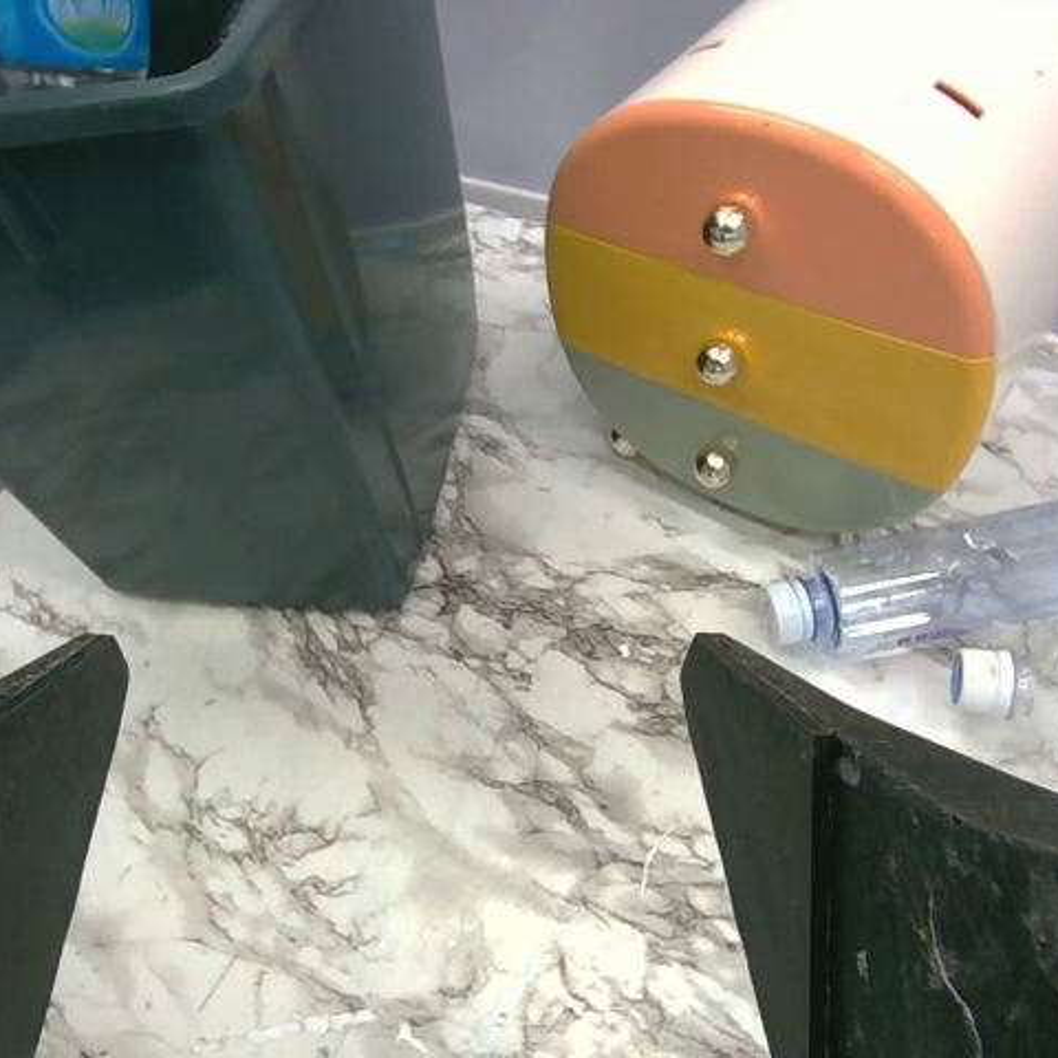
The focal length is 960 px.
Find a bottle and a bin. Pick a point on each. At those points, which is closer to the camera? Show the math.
Bottle: at (1048, 560), depth ≈ 50.1 cm
Bin: at (144, 270), depth ≈ 35.8 cm
Comparison: 35.8 < 50.1
Closer: bin
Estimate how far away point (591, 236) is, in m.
0.471
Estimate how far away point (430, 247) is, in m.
0.534
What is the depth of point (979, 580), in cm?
50.6
